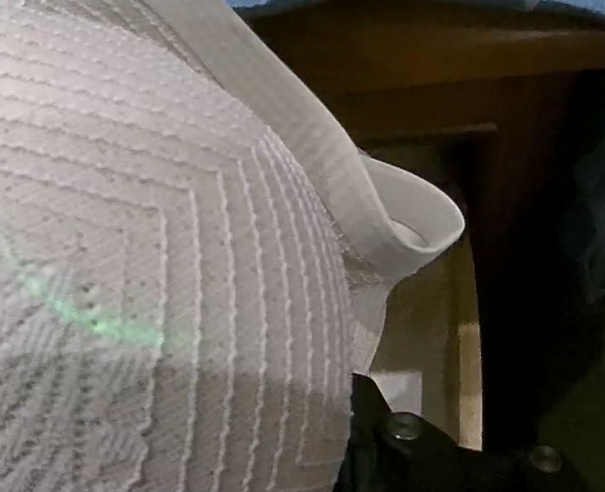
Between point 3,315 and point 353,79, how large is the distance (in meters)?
0.106

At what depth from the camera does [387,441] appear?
8.6cm

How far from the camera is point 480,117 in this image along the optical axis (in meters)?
0.185

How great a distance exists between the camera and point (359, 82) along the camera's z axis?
0.427 feet

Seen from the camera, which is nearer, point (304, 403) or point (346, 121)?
point (304, 403)

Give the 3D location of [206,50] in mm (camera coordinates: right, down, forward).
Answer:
(-16, -34, 84)

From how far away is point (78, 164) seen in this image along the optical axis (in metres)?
0.057

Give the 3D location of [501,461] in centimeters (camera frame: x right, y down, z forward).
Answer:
(4.0, 4.0, 8.5)

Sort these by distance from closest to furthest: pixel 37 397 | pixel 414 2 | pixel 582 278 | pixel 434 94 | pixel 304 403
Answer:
pixel 37 397, pixel 304 403, pixel 414 2, pixel 434 94, pixel 582 278

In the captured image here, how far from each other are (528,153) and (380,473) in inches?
6.31

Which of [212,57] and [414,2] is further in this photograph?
[414,2]

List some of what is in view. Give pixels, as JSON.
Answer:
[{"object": "white knitted underwear", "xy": [106, 235]}]

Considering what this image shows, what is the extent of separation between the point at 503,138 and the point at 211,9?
15.0 centimetres

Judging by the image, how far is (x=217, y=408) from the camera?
62 millimetres

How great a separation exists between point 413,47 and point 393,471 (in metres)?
0.097

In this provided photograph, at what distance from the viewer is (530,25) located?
4.48 inches

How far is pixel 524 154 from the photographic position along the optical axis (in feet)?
0.651

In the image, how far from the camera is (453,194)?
0.874ft
